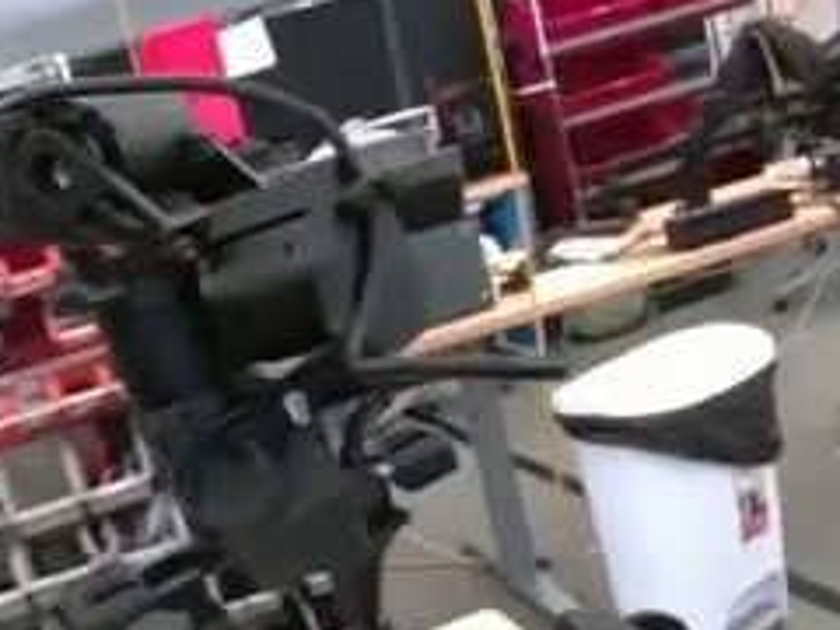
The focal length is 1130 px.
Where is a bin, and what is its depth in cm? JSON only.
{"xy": [663, 414], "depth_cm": 208.5}
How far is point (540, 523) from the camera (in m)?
3.133
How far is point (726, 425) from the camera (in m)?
2.112
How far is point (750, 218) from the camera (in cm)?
241.3
